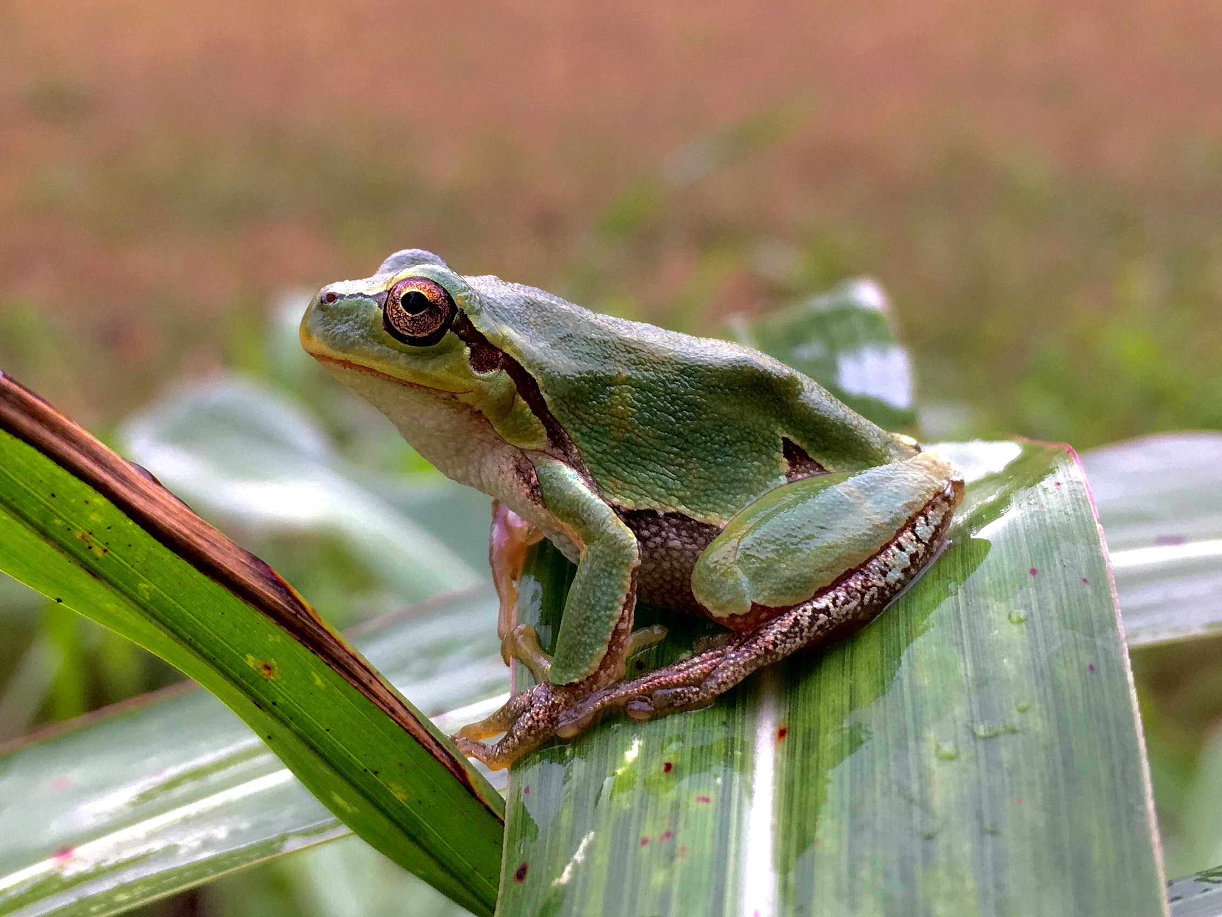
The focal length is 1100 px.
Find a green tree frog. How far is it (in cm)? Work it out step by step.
Location: (633, 484)
Opposite edges: (306, 318), (883, 607)
Size in pixels = sqrt((883 - 306)^2 + (607 - 318)^2) = 645 px
True size ≈ 4.1 cm
Distance from the camera = focal length * true size / size in pixels = 1100 * 4.1 / 645 = 7.0 cm
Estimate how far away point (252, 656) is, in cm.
4.5
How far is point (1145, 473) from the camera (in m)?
0.073
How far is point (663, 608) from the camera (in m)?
0.070
